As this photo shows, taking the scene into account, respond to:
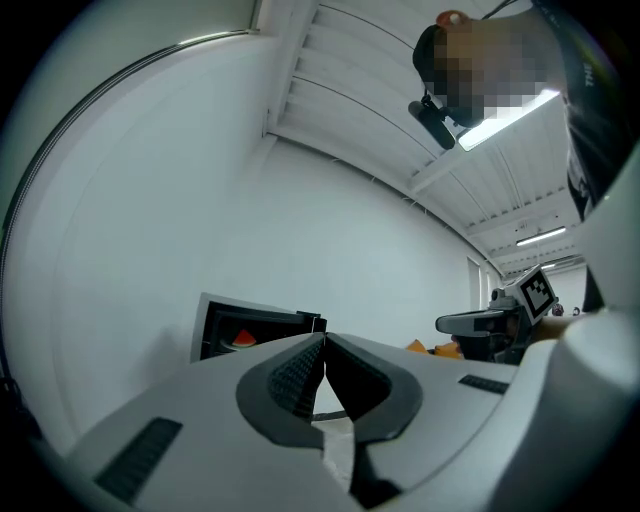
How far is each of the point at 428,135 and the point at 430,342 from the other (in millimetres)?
2556

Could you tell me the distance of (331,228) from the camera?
141.4 centimetres

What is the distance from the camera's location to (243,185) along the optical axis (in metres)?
1.159

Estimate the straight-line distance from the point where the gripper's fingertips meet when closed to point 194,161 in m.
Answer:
0.883

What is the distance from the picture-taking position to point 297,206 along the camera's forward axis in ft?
4.401

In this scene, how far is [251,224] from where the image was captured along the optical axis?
3.765 ft

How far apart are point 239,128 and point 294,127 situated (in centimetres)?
89.4

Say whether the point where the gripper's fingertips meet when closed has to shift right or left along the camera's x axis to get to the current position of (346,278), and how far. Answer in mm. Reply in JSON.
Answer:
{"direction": "right", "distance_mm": 221}

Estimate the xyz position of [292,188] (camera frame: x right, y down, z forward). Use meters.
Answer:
(-0.278, -0.659, 1.363)

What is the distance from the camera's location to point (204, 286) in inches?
35.54

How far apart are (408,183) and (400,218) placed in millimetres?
560

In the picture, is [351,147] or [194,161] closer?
[194,161]

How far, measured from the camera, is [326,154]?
160.7 cm

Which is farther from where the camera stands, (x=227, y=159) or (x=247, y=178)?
(x=247, y=178)

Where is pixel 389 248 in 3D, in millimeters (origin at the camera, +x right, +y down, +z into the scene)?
(768, -95, 1619)

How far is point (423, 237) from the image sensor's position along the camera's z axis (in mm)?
1894

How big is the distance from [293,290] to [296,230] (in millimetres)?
512

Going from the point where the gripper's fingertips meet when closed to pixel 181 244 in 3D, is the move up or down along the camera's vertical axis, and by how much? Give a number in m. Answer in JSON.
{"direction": "up", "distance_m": 0.116}

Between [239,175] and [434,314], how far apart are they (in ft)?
8.998

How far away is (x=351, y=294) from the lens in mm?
1345

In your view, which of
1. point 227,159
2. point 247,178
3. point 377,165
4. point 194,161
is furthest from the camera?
point 377,165

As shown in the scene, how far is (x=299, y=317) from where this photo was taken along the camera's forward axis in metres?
0.507

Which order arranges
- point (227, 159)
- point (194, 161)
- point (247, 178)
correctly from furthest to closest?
point (247, 178) > point (227, 159) > point (194, 161)

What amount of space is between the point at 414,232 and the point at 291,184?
166.1 cm

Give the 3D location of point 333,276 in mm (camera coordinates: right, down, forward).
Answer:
(106, 174, 1320)

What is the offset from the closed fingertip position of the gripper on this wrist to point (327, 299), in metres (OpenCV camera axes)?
(0.043, 0.311, 1.148)

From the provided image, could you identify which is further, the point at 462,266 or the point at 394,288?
the point at 462,266
